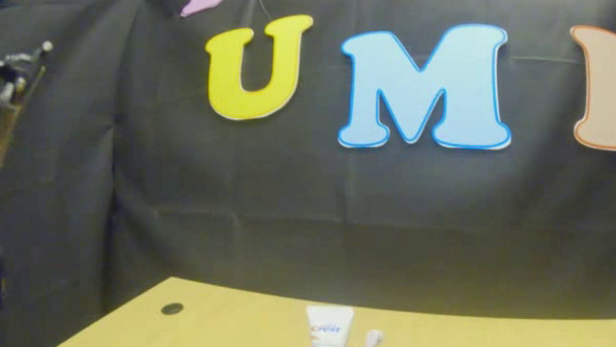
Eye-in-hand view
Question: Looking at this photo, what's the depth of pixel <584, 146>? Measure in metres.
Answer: 0.464 m.

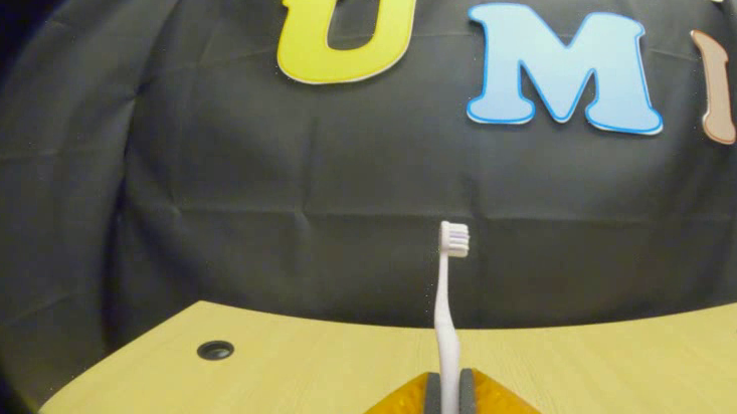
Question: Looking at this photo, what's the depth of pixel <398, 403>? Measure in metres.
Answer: 0.092 m.

